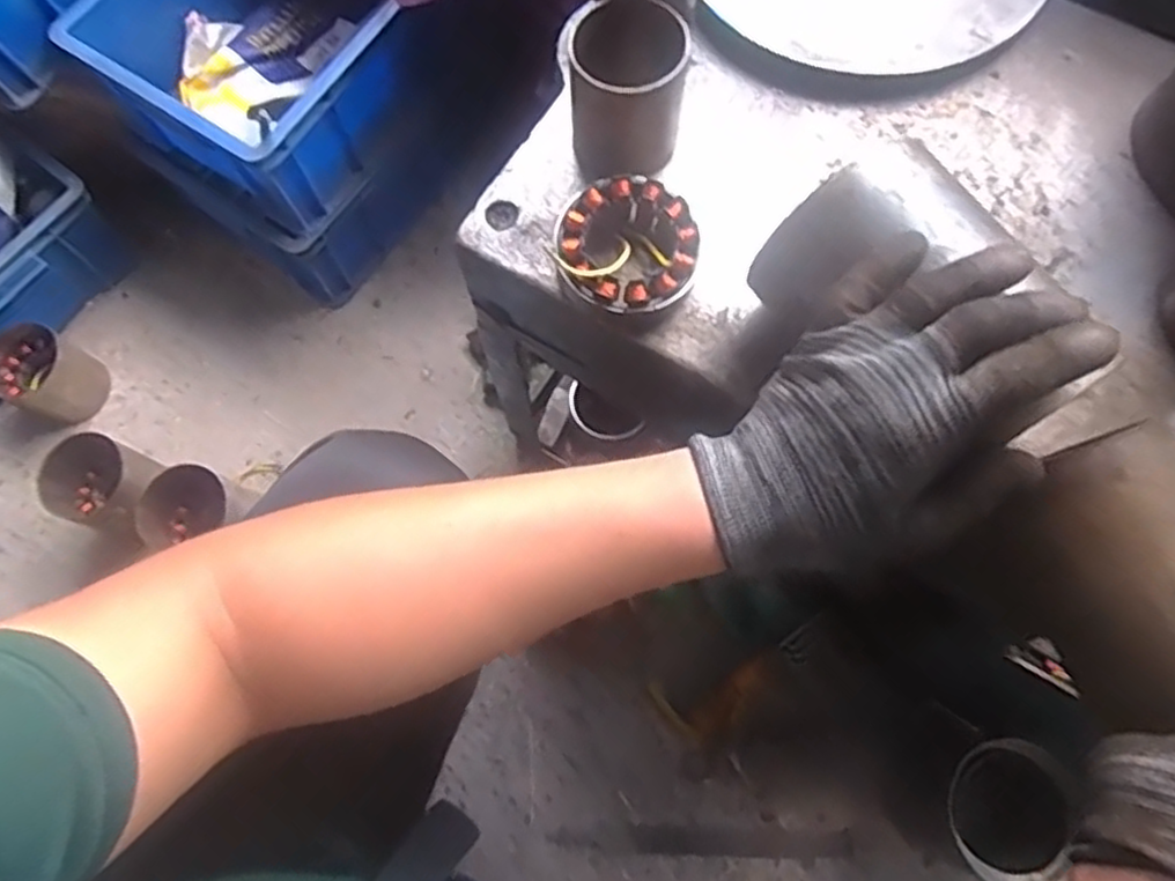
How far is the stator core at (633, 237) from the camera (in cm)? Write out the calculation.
Endpoints: (549, 252), (699, 252)
Actual span ≈ 9.2 cm
Span in pixels = 699 − 549 = 150 px
Focal length ≈ 790 px
Distance = focal length × actual span ÷ span in pixels = 790 × 9.2 ÷ 150 = 48.5 cm
